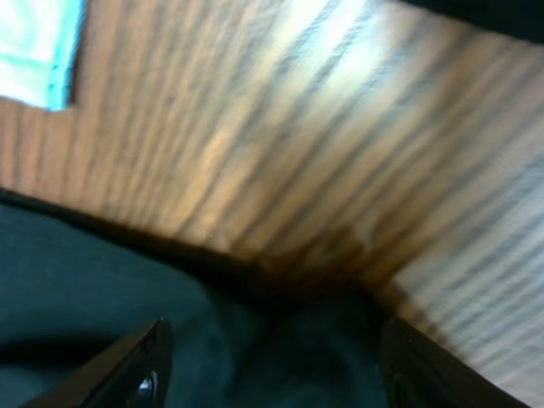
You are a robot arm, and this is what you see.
Between point (224, 43) and point (20, 224), how much farther out is the latter? No need to be exact.
Point (20, 224) is farther by 6cm.
Tell me how far it is between point (19, 138) and point (456, 245). No need to be exact.
Close to 15cm.
How far away does point (456, 245) sit from the point where this was shot? No need to be exact.
Close to 10cm.
What distance separates point (130, 265) from the camera? No need to be exact.
14cm or so.
Range to point (186, 144)? No need to be exact.
Close to 11cm.
Can you tell how far point (19, 138) is from the camera? No need to be exact.
I'd say 13cm.
